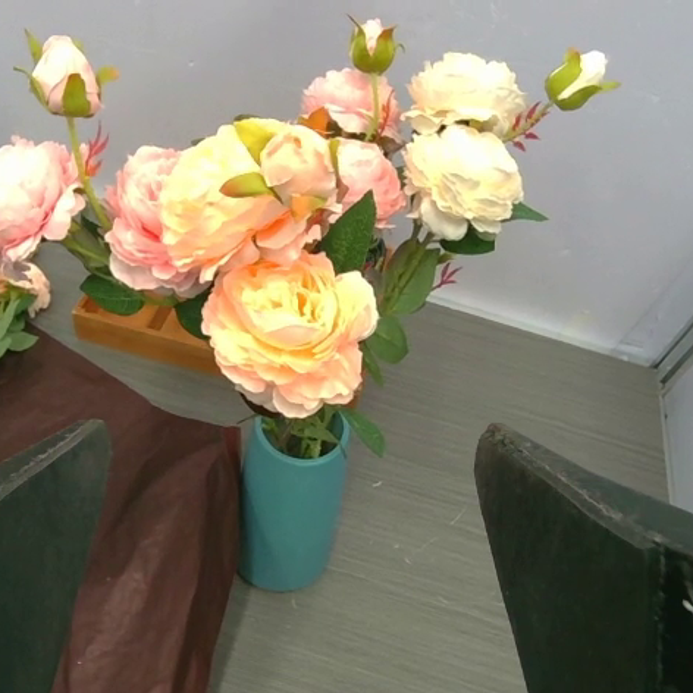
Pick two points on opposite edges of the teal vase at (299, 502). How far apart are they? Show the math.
Actual size ≈ 8.0 cm
Opposite edges: (241, 496), (339, 507)
Size in pixels = √((339 − 241)² + (507 − 496)²) = 99 px
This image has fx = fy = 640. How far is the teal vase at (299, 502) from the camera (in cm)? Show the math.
Distance = focal length × actual size / size in pixels = 640 × 8.0 / 99 = 51.7 cm
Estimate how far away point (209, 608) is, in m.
0.513
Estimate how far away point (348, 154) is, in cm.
37.5
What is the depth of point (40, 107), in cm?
88.0
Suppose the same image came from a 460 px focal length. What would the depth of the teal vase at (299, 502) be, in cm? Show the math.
Distance = focal length × actual size / size in pixels = 460 × 8.0 / 99 = 37.2 cm
